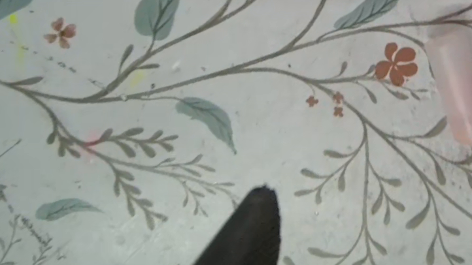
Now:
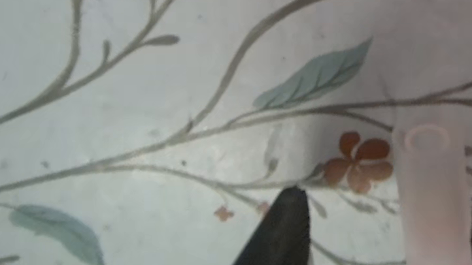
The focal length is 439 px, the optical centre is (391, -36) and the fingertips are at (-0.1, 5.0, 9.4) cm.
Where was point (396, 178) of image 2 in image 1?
[419, 74]
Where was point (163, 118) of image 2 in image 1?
[279, 35]
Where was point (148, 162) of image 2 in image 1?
[268, 65]
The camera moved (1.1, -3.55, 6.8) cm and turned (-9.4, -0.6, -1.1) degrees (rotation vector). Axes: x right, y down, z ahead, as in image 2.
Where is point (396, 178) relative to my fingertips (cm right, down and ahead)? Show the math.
Same point in image 1: (419, 74)
Lens distortion: small
With the camera's turn undone = (419, 74) rotated by (9.4, 0.6, 1.1) degrees = (421, 0)
Parallax in y = 0 - 178 = -178 px
Pixels from centre = 0 - (-36) = 36 px
Depth = (focal length * move down - pixels from centre * move ahead) / parallax = (439 * (-3.55) - 36 * 6.8) / (-178) = (-1558.45 - 244.8) / (-178) = -1803.25 / (-178) = 10.1 cm
Right of the camera ≈ 0.1 cm
Down from the camera ≈ 4.6 cm
From the fingertips = (right, down, depth) - fingertips = (0.1, 4.6, 10.1) - (-0.1, 5.0, 9.4) = (0.2, -0.4, 0.7) cm
Would closing now pinch that exact spot? maybe
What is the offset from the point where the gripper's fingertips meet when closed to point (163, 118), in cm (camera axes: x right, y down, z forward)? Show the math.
Same point in image 1: (279, 35)
Lens distortion: small
With the camera's turn undone = (279, 35) rotated by (9.4, 0.6, 1.1) degrees = (285, -40)
Parallax in y = -40 - 118 = -158 px
Pixels from centre = -40 - (-36) = -4 px
Depth = (focal length * move down - pixels from centre * move ahead) / parallax = (439 * (-3.55) - (-4) * 6.8) / (-158) = (-1558.45 - (-27.2)) / (-158) = -1531.25 / (-158) = 9.7 cm
Right of the camera ≈ -5.0 cm
Down from the camera ≈ 3.2 cm
From the fingertips = (right, down, depth) - fingertips = (-5.0, 3.2, 9.7) - (-0.1, 5.0, 9.4) = (-4.9, -1.8, 0.3) cm
Would closing now pinch that exact spot? maybe
